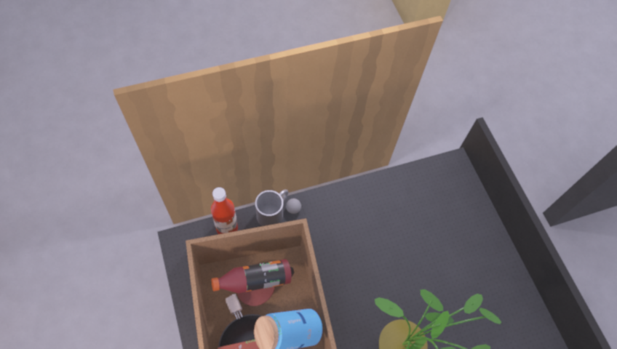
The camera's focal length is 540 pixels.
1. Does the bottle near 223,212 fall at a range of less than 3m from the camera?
yes
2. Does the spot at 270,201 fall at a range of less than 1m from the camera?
no
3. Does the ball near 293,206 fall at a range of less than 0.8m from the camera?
no
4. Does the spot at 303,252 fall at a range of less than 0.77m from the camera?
no
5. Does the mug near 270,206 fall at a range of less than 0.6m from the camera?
no
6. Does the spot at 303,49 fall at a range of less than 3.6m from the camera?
yes
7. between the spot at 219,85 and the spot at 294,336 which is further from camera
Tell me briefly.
That's the spot at 219,85.
